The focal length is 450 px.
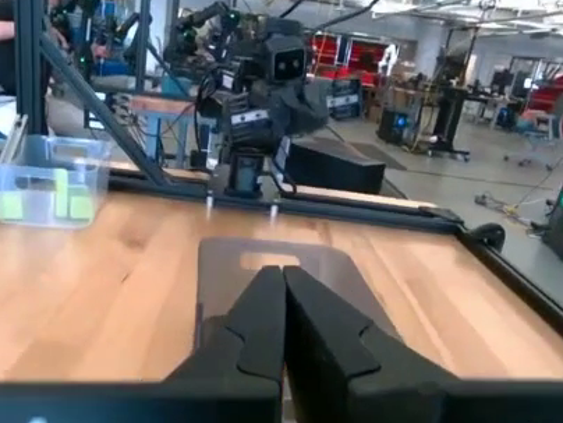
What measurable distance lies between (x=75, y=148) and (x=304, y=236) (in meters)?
0.394

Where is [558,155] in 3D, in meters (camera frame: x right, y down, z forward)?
(2.832, -0.571, 4.882)

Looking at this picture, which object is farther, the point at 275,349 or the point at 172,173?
the point at 172,173

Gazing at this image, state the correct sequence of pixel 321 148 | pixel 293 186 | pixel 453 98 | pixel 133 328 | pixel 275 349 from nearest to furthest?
pixel 275 349 < pixel 133 328 < pixel 293 186 < pixel 321 148 < pixel 453 98

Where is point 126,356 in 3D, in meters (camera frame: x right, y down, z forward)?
(-0.129, 0.120, 0.361)

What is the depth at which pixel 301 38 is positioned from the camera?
0.608 metres

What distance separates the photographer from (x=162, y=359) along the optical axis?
36.7 centimetres

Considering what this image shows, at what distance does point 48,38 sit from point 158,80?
63.29 inches

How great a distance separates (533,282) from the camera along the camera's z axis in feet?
2.002

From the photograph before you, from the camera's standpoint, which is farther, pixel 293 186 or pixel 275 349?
pixel 293 186

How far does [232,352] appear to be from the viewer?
0.214 feet

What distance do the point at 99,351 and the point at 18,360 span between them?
6.1 centimetres

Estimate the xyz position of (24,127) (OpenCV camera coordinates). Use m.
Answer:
(-0.414, -0.135, 0.689)

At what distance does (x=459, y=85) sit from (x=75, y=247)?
4969mm

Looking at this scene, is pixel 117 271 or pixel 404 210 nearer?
pixel 117 271

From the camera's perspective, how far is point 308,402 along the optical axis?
82 mm

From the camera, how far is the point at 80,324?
390 mm

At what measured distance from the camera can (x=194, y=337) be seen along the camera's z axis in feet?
1.316

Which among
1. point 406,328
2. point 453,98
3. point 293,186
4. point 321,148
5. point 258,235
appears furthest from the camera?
point 453,98

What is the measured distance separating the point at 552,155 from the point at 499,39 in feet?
4.325

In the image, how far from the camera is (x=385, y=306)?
1.710ft

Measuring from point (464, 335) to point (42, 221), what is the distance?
0.527 meters

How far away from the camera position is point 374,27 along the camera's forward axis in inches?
188.69
